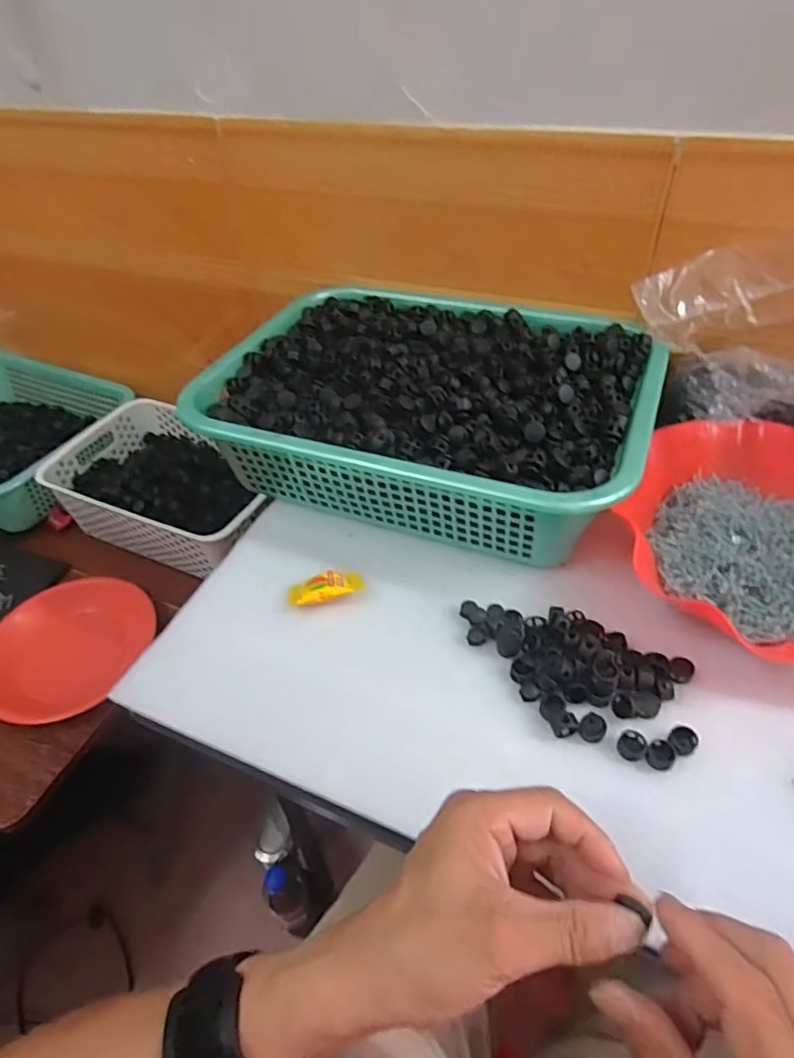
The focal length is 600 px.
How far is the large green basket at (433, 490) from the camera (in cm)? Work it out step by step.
Edge pixels: (192, 379), (637, 487)
Physical span ≈ 43.3 cm
Span in the image = √((637 − 192)² + (487 − 379)²) = 458 px
Depth = focal length × physical span / span in the image = 600 × 43.3 / 458 = 56.7 cm
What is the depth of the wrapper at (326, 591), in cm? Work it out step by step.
Edge pixels: (287, 601), (361, 576)
Physical span ≈ 6.1 cm
Span in the image = √((361 − 287)² + (601 − 576)²) = 78 px
Depth = focal length × physical span / span in the image = 600 × 6.1 / 78 = 46.9 cm
